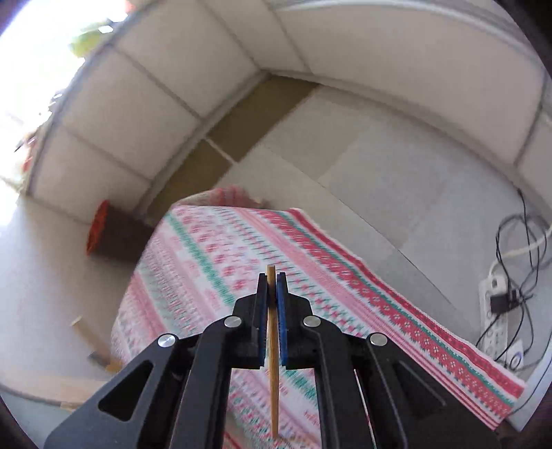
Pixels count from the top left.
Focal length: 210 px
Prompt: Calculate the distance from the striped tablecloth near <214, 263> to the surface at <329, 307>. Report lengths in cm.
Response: Looks like 18.9cm.

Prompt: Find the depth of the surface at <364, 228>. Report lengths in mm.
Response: The depth is 479mm.

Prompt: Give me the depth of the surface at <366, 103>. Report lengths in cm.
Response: The camera is 60.1cm from the surface at <366, 103>.

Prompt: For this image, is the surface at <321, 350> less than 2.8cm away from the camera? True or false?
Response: False

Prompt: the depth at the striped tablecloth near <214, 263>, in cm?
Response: About 32.0cm from the camera.

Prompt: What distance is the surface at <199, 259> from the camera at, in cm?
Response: The depth is 33.9cm.

